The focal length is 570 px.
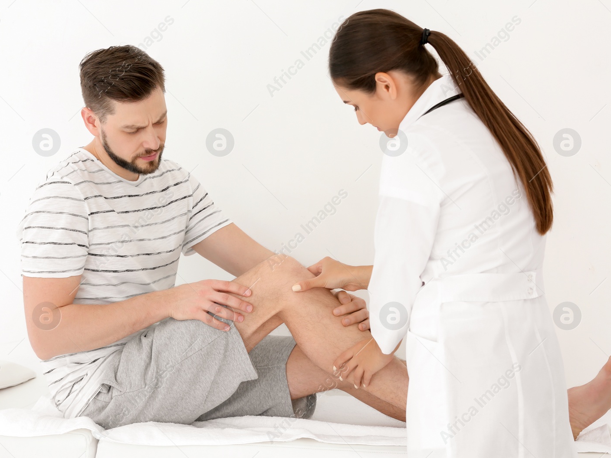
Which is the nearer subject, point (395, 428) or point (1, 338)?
point (395, 428)

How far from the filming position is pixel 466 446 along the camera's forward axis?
1.07 m

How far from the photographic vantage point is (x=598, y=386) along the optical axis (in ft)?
4.61

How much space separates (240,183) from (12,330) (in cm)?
119

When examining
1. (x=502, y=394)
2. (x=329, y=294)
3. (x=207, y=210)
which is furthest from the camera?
(x=207, y=210)

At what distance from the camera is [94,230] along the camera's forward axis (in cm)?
149

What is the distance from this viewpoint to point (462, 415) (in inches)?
41.9

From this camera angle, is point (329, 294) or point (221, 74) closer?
point (329, 294)

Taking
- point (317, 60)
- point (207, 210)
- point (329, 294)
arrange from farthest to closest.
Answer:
point (317, 60)
point (207, 210)
point (329, 294)

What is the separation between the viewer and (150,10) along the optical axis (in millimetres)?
2247

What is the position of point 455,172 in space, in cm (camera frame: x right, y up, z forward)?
(28, 11, 107)

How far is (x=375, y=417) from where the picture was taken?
160 cm

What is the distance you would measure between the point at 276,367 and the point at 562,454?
729 mm

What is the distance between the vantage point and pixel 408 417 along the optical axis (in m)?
1.15

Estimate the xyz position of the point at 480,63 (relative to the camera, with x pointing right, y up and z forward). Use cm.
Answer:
(67, 63, 216)

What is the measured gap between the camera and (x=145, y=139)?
1.55m

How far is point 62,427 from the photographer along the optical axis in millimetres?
1345

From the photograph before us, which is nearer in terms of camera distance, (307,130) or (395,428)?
(395,428)

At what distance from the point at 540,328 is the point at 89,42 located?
2.00 m

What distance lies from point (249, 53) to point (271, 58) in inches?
3.5

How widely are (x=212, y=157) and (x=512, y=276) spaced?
146cm

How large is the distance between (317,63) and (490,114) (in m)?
1.19

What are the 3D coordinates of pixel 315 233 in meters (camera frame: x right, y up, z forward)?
(0.04, -0.02, 2.31)
